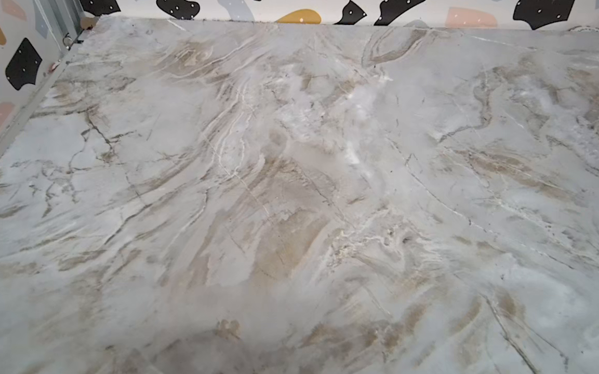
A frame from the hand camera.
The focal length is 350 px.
Please report the distance between the lens and point [101, 346]. I need it in meters.
Estimated at 0.164 meters.
Please report the distance between the lens and point [245, 124]. I need it in meters.
Estimated at 0.287 meters.
Please report the distance between the lens and point [303, 259]. I need it in meters.
Estimated at 0.208 meters.
Please report the distance between the lens and point [568, 360]. I need it in meters.
Estimated at 0.183 meters.
Please report the distance between the lens and point [9, 324]. I need it in meters.
Estimated at 0.166 meters.
Please report the distance between the lens and point [290, 238]. I need it in meters.
Estimated at 0.217 meters.
